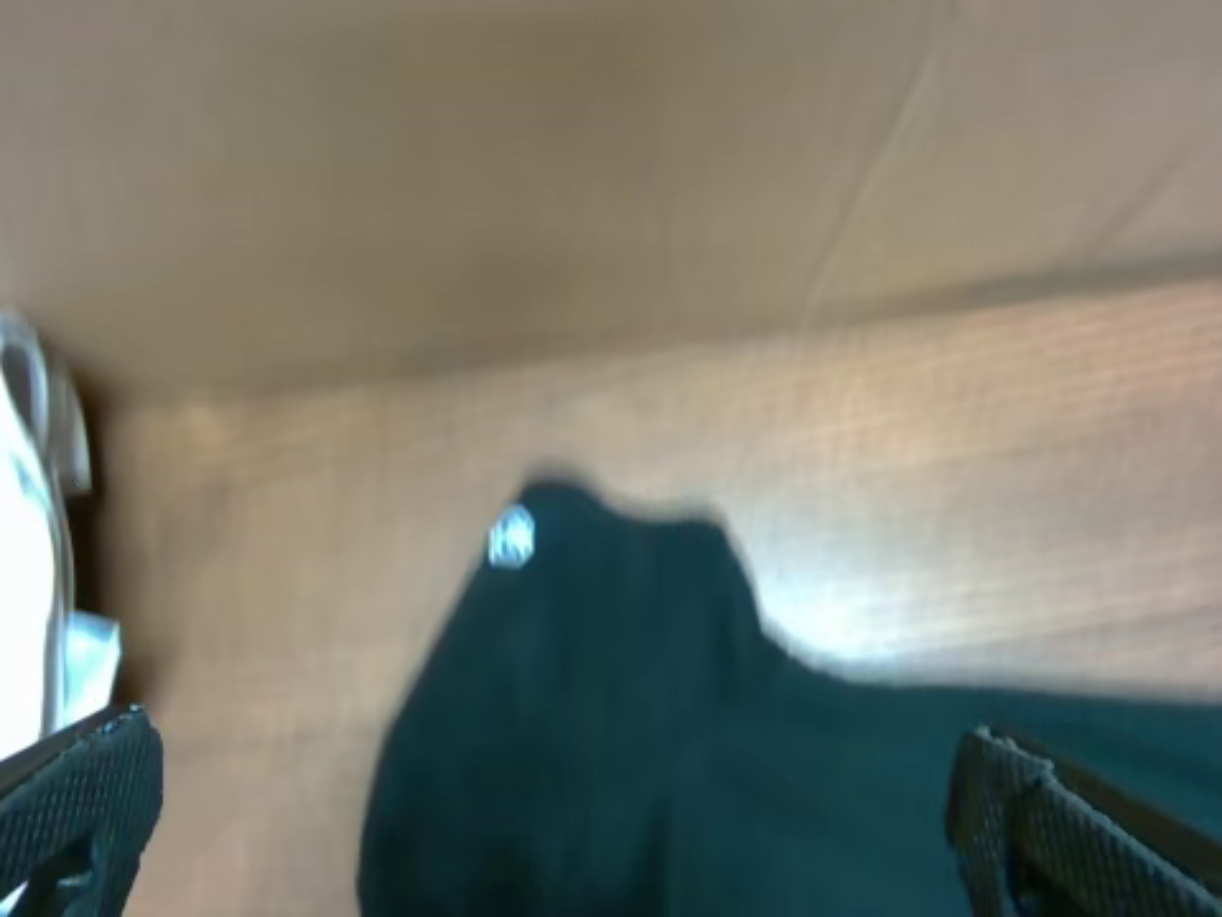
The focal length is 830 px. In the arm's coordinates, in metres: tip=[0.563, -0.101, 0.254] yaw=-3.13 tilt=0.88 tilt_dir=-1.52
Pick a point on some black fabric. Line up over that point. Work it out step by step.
Black fabric: pixel (635, 767)
Going straight down, the gripper lands at: (586, 810)
Error right in the image ≈ 0.020 m
Error up in the image ≈ 0.017 m
Image right, in the arm's axes = (cos(yaw), sin(yaw)) = (cos(-3.13), sin(-3.13)) = (-1.000, -0.012)
Image up, in the arm's axes = (-sin(yaw), cos(yaw)) = (0.012, -1.000)
Move = error right × image right + error up × image up = 0.020 × (-1.000, -0.012) + 0.017 × (0.012, -1.000) = (-0.020, -0.017) m
Target = tip + move = (0.563, -0.101) + (-0.020, -0.017) = (0.543, -0.118) m
Length of the move = √((-0.020)² + (-0.017)²) = 0.026 m
Lined up already (within 0.02 m)? 0.026 ≥ 0.02, so no
